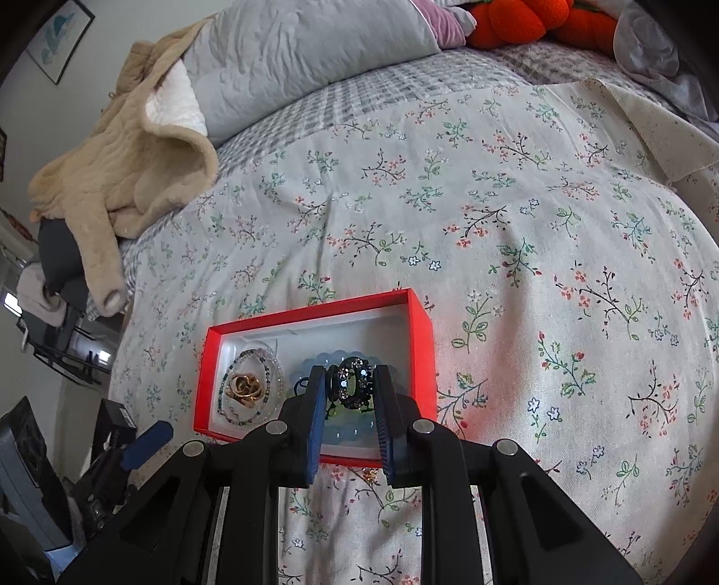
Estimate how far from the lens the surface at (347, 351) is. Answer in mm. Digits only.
169

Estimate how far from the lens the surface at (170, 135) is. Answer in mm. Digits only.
392

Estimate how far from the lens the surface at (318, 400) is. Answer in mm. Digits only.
98

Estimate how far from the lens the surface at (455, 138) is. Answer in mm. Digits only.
265

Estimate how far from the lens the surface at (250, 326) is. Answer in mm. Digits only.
207

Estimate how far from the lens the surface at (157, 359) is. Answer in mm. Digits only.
340

